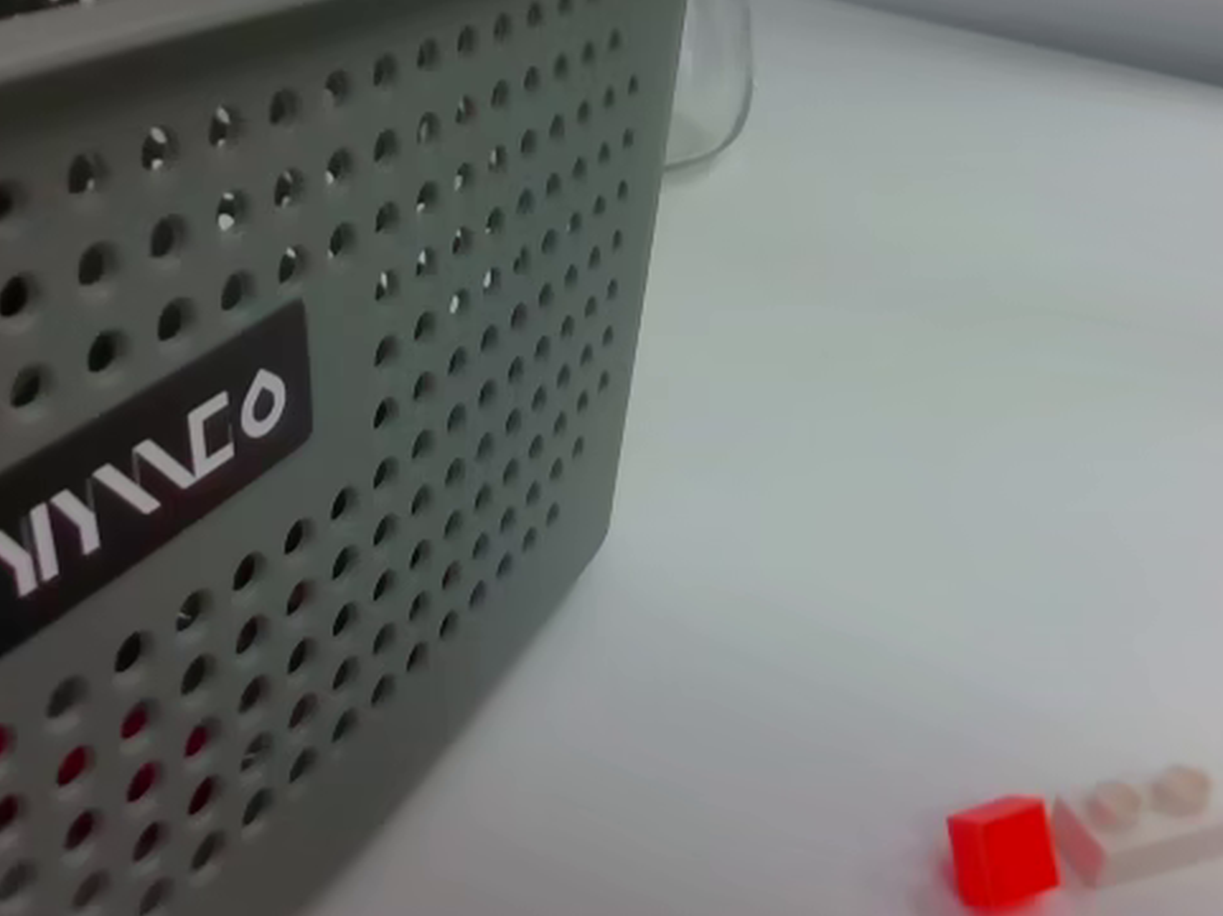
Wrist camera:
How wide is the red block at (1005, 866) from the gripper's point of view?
1.8cm
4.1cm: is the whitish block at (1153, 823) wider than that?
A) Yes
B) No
B
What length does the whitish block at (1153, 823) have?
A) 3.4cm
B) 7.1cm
A
